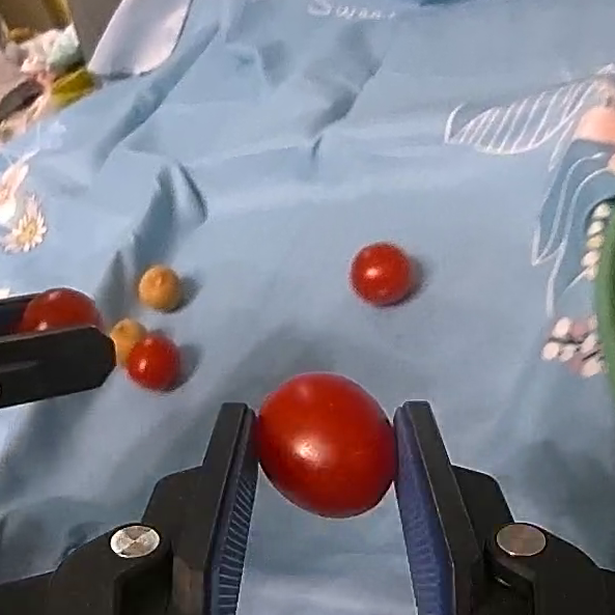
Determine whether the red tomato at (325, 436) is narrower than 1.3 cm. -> No.
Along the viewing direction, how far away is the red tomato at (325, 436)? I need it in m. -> 0.108 m.
